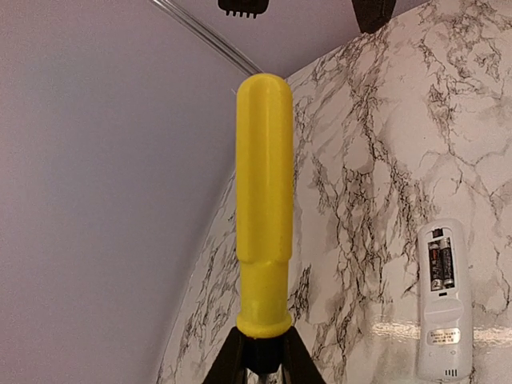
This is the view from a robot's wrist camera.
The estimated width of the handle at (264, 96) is 16 mm.
